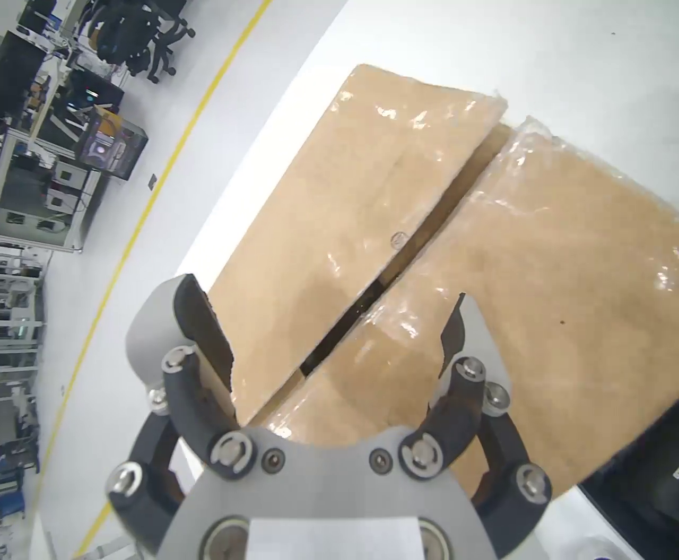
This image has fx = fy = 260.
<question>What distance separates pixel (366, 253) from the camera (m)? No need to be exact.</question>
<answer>Somewhere near 0.15 m.</answer>
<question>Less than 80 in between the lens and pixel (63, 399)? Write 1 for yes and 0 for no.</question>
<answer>0</answer>
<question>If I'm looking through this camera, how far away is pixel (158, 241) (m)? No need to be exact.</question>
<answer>1.85 m or so.</answer>
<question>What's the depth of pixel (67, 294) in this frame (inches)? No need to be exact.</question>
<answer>113 in.</answer>
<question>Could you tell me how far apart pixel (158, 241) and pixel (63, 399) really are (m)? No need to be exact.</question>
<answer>2.43 m</answer>
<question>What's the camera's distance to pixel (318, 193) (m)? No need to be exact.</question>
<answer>The depth is 0.18 m.</answer>
